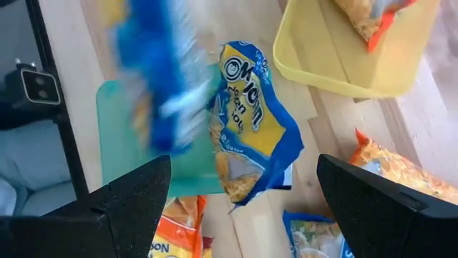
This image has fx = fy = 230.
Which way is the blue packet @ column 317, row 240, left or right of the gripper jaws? right
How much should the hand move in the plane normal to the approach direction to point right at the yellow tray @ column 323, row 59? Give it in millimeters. Move 104 mm right and 35 mm up.
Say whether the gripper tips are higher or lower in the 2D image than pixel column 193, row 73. The gripper tips are lower in the 2D image.
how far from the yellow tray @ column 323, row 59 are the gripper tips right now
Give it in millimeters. Something like 220 mm.
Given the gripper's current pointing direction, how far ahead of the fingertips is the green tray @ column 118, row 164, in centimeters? Around 17.8 cm forward.
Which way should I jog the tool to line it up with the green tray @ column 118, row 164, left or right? Left!
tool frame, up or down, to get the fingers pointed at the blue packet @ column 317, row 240 The gripper should go down.
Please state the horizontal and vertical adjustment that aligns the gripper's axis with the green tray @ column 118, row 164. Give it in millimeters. Move 157 mm left and 99 mm down.
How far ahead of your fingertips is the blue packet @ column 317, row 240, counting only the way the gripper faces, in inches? 3.5 in or so.
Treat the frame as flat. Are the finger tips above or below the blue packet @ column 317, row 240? The finger tips appear above the blue packet @ column 317, row 240 in the frame.
